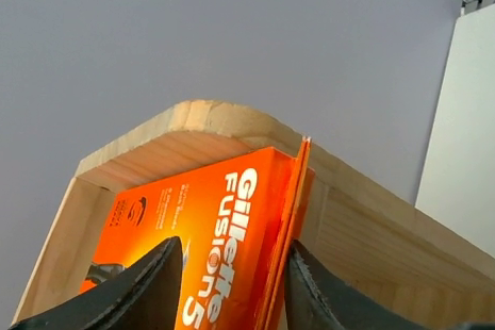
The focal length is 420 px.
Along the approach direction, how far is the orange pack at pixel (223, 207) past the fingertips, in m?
Approximately 0.024 meters.
